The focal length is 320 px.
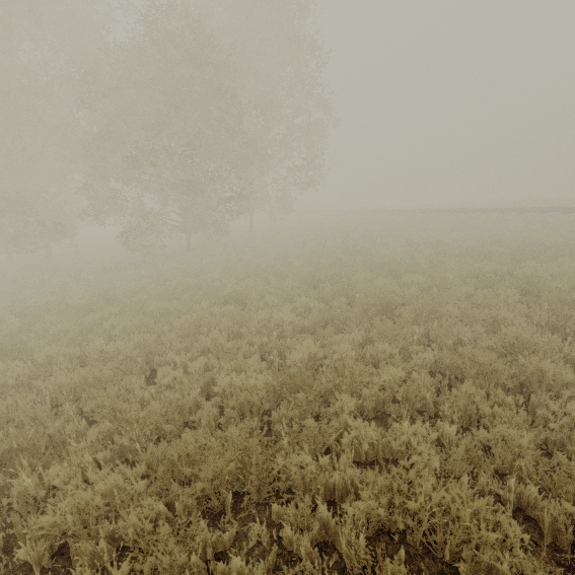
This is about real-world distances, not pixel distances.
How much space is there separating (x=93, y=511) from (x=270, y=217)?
28.8 meters

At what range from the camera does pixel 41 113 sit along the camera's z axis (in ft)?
48.4

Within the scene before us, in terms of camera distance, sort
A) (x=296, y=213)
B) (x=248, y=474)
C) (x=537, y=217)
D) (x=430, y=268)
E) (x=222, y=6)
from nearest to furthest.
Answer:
(x=248, y=474) → (x=430, y=268) → (x=222, y=6) → (x=537, y=217) → (x=296, y=213)

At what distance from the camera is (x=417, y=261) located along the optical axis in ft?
40.6

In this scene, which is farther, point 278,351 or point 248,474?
point 278,351

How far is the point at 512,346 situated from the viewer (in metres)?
5.67

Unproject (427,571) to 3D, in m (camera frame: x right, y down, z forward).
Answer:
(1.20, 2.45, 2.88)

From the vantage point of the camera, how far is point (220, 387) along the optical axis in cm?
546

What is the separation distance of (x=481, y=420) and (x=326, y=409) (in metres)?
2.00

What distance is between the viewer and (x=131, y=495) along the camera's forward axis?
3.24 metres

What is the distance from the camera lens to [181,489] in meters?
3.47

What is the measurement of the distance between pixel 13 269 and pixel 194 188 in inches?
478

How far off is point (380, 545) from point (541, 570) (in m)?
1.27

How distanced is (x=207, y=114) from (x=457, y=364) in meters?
16.9

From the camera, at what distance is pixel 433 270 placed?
11293 mm

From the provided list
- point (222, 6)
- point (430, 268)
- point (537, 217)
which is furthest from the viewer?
point (537, 217)

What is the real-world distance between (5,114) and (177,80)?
364 inches

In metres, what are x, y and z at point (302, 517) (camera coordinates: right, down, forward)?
(0.14, 2.25, 3.20)

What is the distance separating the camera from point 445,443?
405 centimetres

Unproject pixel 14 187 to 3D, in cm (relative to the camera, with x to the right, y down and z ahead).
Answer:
(-1704, -626, 1941)

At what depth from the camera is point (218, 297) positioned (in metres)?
9.82

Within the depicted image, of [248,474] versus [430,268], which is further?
[430,268]
